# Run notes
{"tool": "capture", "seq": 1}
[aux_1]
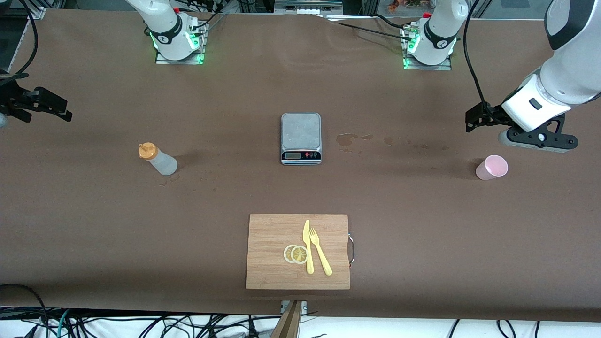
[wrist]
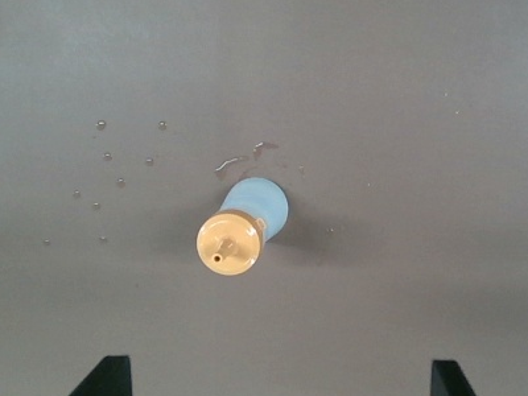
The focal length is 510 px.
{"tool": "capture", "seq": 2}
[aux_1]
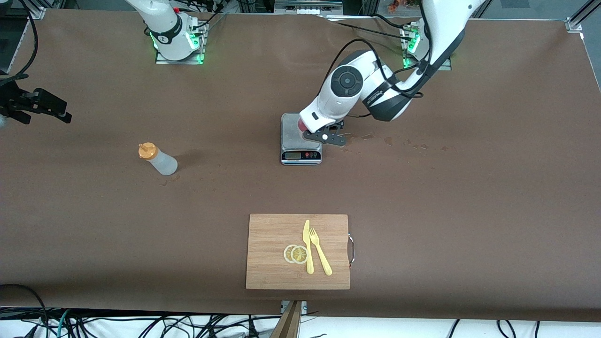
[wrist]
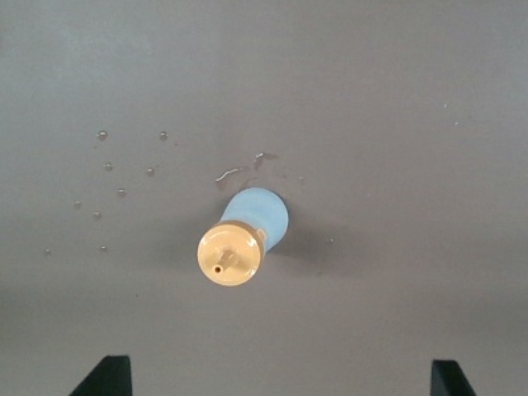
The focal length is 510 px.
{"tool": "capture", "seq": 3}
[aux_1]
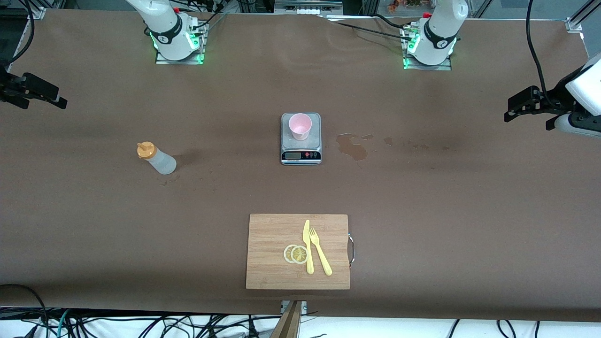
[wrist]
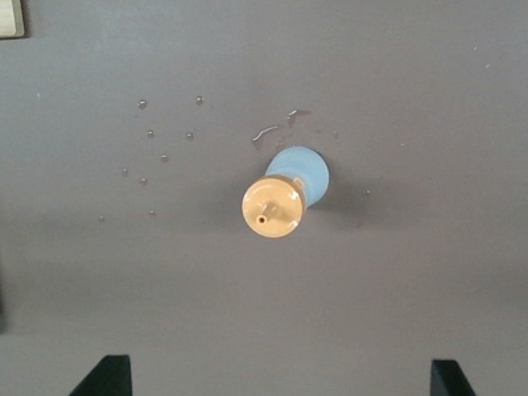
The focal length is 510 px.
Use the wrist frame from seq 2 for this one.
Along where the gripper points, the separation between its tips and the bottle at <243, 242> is 25.9 cm.
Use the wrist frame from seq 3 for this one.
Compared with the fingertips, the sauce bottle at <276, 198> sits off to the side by 2.3 cm left.
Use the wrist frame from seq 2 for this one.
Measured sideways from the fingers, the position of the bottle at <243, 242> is 4.9 cm left.
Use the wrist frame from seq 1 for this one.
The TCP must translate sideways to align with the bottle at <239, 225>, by 5.2 cm left.
